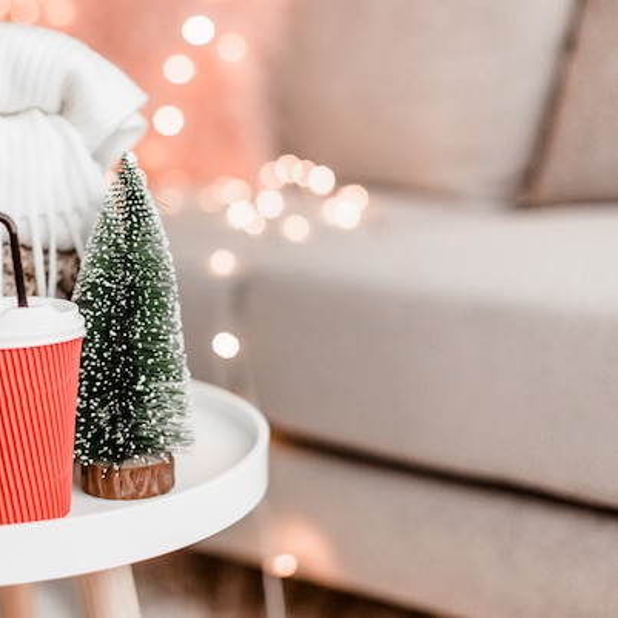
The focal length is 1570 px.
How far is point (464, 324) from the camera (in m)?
1.271
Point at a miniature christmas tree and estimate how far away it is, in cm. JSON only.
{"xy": [131, 347], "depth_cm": 97.8}
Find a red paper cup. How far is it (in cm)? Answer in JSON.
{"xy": [10, 406], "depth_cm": 89.5}
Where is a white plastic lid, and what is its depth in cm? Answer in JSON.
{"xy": [6, 324], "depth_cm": 88.9}
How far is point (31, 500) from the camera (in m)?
0.912
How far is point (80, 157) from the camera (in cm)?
104.8
